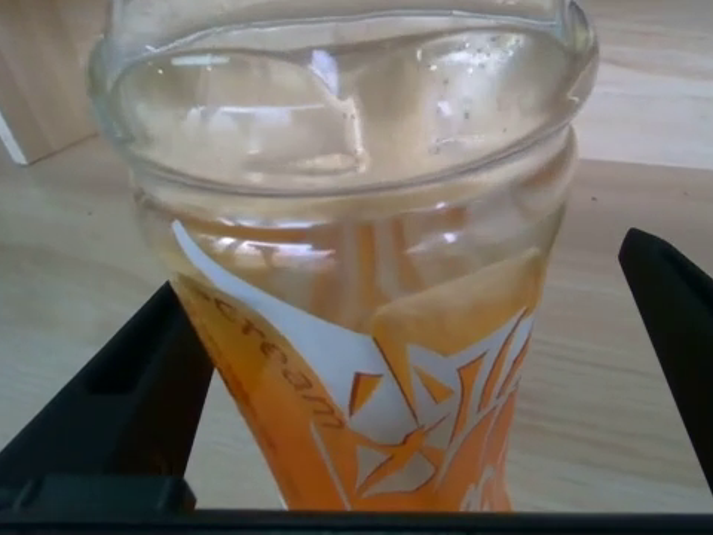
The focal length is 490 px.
**Question:** The surface at column 33, row 232 and the surface at column 651, row 468: which of them is farther from the lens?
**Answer:** Between the surface at column 33, row 232 and the surface at column 651, row 468, the one lying at greater depth is the surface at column 33, row 232.

**Question:** Say the depth of the surface at column 39, row 242.
**Answer:** The range from the camera to the surface at column 39, row 242 is 15.4in.

**Question:** What depth would a depth sensor at the camera report for the surface at column 67, row 433?
**Answer:** Seen from the camera, the surface at column 67, row 433 lies at a depth of 2.9in.

**Question:** Where along the depth axis is the surface at column 648, row 79, counting from the camera?
**Answer:** Seen from the camera, the surface at column 648, row 79 lies at a depth of 13.6in.

